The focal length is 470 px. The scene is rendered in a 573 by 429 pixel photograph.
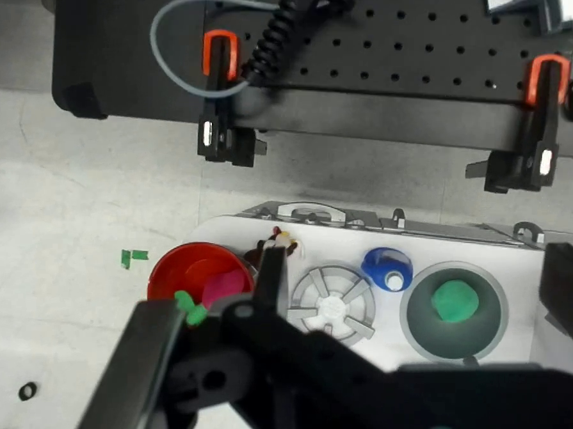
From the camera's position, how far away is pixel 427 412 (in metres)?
0.074

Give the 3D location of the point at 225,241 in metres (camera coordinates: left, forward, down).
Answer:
(0.096, 0.765, 0.044)

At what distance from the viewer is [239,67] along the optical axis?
40.8cm

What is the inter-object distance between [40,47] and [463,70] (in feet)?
4.010

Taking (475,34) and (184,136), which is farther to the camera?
(184,136)

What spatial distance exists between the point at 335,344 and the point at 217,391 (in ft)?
0.130

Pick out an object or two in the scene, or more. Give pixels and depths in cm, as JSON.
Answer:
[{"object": "perforated bench", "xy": [380, 61], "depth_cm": 38.7}]

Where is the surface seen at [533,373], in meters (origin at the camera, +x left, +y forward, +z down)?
(-0.051, 0.092, 0.033)

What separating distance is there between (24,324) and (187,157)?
0.646 meters

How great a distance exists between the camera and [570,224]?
43.06 inches

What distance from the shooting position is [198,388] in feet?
0.385

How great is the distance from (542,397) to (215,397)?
0.074 m

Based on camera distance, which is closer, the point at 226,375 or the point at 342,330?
the point at 226,375

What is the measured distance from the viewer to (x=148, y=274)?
1.283m

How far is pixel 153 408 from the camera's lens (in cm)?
8.8

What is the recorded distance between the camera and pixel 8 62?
4.232ft

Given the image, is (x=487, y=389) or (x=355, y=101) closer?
(x=487, y=389)

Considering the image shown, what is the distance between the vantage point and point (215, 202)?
123.7 centimetres
